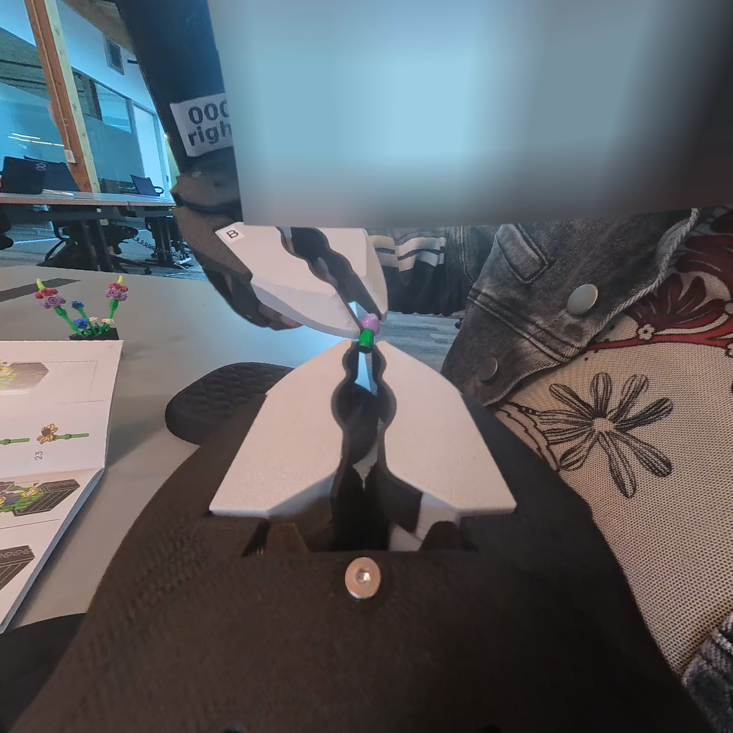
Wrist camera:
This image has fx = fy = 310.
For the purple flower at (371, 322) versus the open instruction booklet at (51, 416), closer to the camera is the purple flower.
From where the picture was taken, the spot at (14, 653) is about 115 millimeters away.
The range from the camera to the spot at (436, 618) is 45 millimeters.
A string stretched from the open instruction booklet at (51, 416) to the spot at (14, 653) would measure 154 millimeters.
